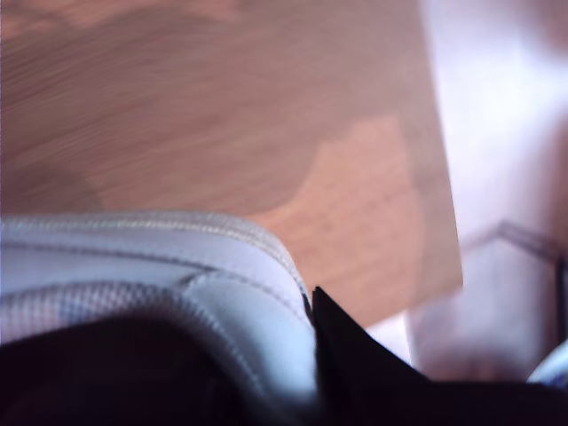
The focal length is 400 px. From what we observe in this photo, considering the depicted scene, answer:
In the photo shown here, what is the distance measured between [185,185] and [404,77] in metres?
0.15

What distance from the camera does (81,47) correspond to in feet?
0.66

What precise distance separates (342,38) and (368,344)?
0.630 feet

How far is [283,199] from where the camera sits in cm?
25.3

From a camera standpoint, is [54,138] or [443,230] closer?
[54,138]

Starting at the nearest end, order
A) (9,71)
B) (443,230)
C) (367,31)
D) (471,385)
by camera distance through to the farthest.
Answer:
1. (471,385)
2. (9,71)
3. (367,31)
4. (443,230)

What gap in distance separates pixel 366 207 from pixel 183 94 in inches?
5.29

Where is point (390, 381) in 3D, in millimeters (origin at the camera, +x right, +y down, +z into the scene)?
(19, 32, 77)

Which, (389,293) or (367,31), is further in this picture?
(389,293)

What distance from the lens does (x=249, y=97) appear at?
229mm

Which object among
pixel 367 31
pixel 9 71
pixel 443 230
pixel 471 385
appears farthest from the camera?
pixel 443 230

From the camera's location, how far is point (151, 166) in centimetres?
22.6

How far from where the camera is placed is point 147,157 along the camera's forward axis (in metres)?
0.22

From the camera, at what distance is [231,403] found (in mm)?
70

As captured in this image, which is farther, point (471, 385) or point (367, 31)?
point (367, 31)

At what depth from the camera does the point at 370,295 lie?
11.50 inches

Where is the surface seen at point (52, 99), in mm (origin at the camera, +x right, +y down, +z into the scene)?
(-118, -57, 203)

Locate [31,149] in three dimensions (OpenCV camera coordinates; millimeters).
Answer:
(-132, -33, 207)

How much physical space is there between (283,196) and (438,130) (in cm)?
11.2

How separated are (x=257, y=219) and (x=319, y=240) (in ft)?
0.15

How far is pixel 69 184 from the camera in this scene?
0.712ft

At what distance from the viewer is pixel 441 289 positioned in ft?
1.01

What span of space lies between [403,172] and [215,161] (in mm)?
124
